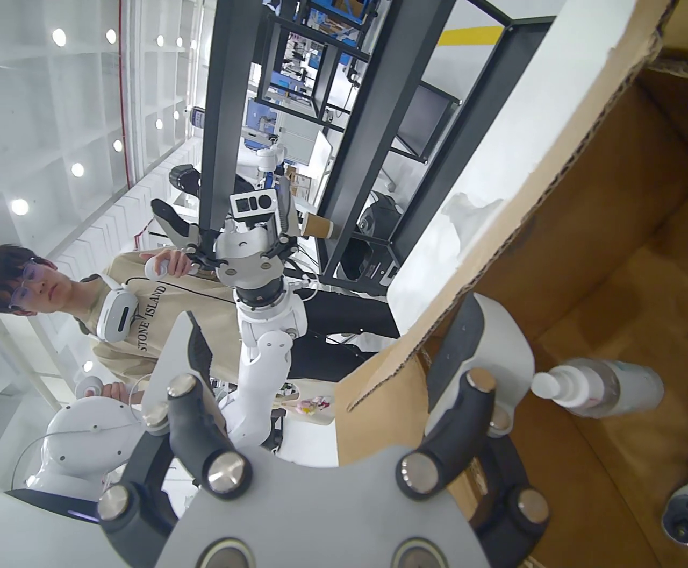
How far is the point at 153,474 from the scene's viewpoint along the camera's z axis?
0.065 m

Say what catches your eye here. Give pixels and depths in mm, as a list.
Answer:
- white cap (571, 384): 160 mm

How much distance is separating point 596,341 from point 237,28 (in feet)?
2.182

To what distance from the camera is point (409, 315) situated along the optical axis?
51.5 cm

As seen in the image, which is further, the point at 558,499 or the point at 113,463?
the point at 113,463

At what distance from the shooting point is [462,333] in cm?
8.8

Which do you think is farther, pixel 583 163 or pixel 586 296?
pixel 586 296

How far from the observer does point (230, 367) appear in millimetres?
763

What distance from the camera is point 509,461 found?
0.229ft

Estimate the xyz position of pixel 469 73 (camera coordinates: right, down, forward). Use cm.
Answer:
(70.8, -109.1, 128.5)

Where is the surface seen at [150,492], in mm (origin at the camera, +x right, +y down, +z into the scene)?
(-46, 52, 61)

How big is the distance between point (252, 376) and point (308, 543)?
1.293ft

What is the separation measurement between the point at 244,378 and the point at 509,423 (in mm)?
413

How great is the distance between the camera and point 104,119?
359.2 cm

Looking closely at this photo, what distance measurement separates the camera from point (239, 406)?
0.444 m

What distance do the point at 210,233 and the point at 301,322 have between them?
19.3 cm

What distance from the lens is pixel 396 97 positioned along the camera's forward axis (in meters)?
0.496

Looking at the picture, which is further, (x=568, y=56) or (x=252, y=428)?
(x=252, y=428)
